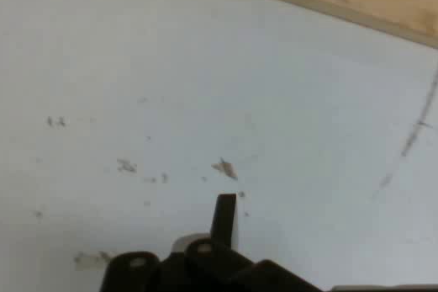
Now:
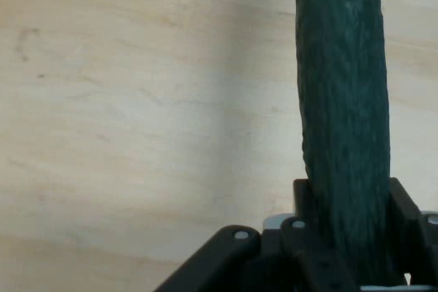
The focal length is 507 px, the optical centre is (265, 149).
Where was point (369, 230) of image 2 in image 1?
out of view
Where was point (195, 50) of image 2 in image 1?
out of view
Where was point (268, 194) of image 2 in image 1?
out of view
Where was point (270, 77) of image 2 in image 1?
out of view
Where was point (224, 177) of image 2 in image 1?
out of view
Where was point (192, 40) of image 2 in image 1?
out of view
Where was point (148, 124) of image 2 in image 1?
out of view
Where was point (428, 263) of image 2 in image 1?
on the gripper
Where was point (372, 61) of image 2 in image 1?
out of view
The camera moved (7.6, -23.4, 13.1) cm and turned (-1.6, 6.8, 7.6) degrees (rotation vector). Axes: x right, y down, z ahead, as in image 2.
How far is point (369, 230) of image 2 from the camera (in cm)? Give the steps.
Match in image 1: out of view, so can't triangulate
Estimated depth ≈ 16.6 cm
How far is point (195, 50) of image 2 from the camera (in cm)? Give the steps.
Match in image 1: out of view, so can't triangulate
Estimated depth ≈ 31.5 cm
